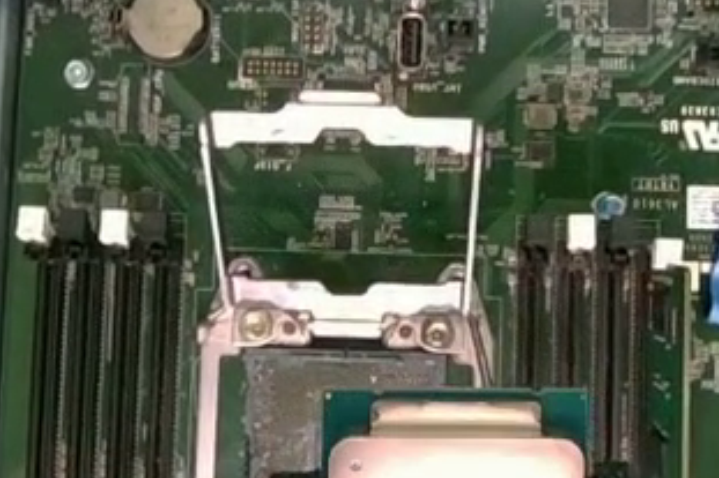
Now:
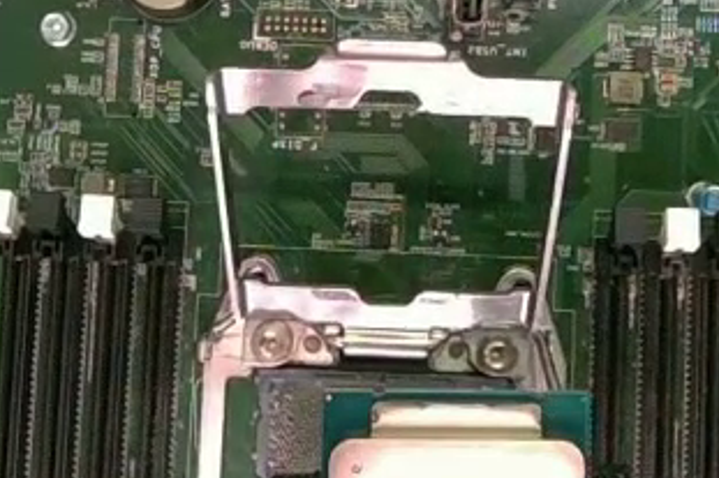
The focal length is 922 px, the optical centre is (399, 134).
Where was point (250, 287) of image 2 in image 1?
[238, 282]
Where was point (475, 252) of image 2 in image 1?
[420, 252]
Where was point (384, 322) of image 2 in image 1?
[346, 309]
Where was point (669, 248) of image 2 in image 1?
[572, 246]
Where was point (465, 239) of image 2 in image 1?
[412, 241]
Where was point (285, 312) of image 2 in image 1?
[266, 302]
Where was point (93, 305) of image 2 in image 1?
[111, 299]
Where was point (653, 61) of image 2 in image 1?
[564, 93]
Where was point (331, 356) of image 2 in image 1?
[304, 337]
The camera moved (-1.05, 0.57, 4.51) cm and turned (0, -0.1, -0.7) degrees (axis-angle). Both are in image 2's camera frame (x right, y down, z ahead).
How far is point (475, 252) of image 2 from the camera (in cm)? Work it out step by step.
In image 1: (420, 252)
Lens distortion: small
Corrected for the turn = (420, 252) rotated by (0, 0.1, 0.7) degrees = (420, 252)
Shift in x = 420 - 475 = -55 px
Pixels from centre = 420 - 399 = 21 px
Depth = (focal length * move right - pixels from centre * move ahead) / shift = (922 * (-1.05) - 21 * 4.51) / (-55) = (-968.1 - 94.71) / (-55) = -1062.81 / (-55) = 19.3 cm
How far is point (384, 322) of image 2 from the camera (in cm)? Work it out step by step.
In image 1: (346, 309)
Lens distortion: small
Corrected for the turn = (346, 309) rotated by (0, 0.1, 0.7) degrees = (345, 308)
Shift in x = 345 - 384 = -39 px
Pixels from centre = 345 - 399 = -54 px
Depth = (focal length * move right - pixels from centre * move ahead) / shift = (922 * (-1.05) - (-54) * 4.51) / (-39) = (-968.1 - (-243.54)) / (-39) = -724.56 / (-39) = 18.6 cm
